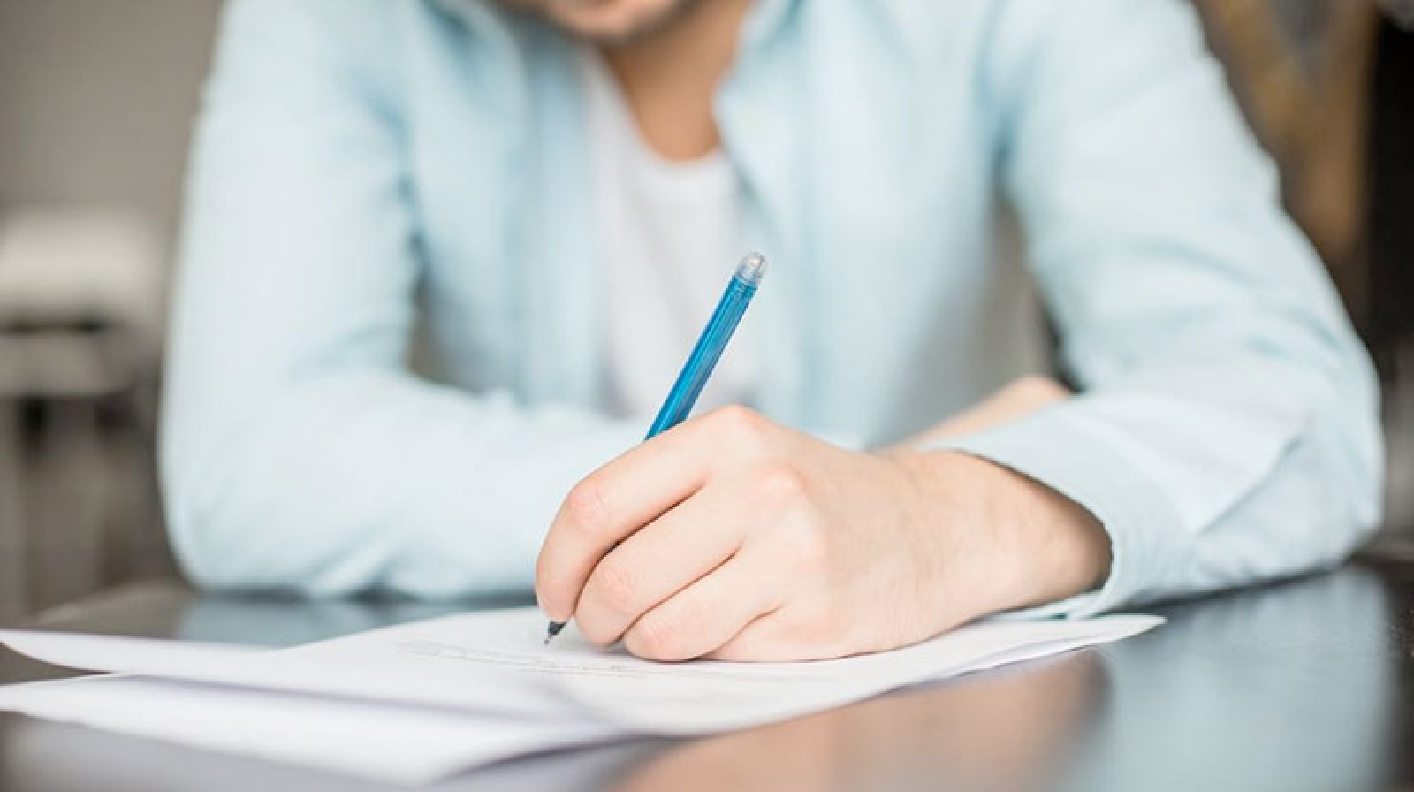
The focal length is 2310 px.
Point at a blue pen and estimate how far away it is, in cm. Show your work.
Position in the image: (704, 356)
Edges: (548, 642), (760, 257)
Apparent span = √((760 - 548)² + (642 - 257)²) = 440 px
True span ≈ 13.7 cm
Distance = focal length · true span / apparent span = 2310 · 13.7 / 440 = 71.9 cm
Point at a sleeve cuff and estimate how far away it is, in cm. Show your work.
Position in the image: (1091, 488)
Edges: (1020, 421), (1158, 577)
Apparent span = √((1158 - 1020)² + (577 - 421)²) = 208 px
True span ≈ 7.2 cm
Distance = focal length · true span / apparent span = 2310 · 7.2 / 208 = 80.0 cm
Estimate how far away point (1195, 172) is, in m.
1.011
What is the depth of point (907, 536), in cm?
73.5
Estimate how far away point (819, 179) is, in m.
1.135
